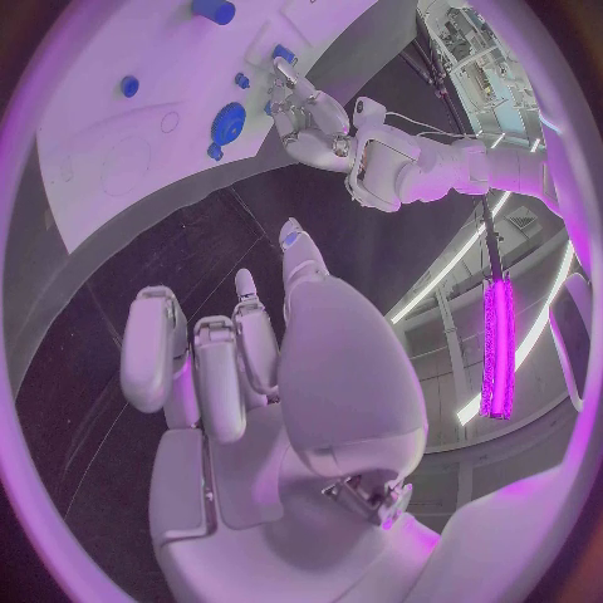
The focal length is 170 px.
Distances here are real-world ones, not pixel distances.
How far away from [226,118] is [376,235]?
1080 millimetres

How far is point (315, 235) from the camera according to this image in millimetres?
1059

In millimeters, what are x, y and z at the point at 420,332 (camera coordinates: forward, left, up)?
(2335, -2048, -408)

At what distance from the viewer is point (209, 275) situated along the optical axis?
2.385ft

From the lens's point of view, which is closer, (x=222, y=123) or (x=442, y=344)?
(x=222, y=123)

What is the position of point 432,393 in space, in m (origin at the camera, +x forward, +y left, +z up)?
(2.041, -2.198, -1.191)

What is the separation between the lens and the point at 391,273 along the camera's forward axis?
3.737 ft

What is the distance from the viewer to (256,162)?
1.317 ft

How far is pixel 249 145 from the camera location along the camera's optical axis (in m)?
0.30

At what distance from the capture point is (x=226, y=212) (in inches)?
30.98

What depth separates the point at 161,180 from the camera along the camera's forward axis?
17.2cm

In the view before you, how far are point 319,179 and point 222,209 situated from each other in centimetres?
56.7

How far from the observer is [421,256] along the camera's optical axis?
106.0 cm

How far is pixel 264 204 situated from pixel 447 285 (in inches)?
118.53

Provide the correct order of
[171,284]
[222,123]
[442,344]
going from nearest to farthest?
1. [222,123]
2. [171,284]
3. [442,344]

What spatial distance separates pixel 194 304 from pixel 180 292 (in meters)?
0.08

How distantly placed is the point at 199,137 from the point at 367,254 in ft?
3.68

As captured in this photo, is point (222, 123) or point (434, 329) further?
point (434, 329)

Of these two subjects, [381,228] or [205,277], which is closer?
[205,277]

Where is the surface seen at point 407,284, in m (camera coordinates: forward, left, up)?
(1.164, -0.881, 0.106)

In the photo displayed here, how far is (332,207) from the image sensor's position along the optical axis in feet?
3.21

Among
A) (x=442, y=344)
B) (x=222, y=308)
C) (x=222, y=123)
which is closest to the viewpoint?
(x=222, y=123)

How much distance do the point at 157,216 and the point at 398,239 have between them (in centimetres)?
127.3
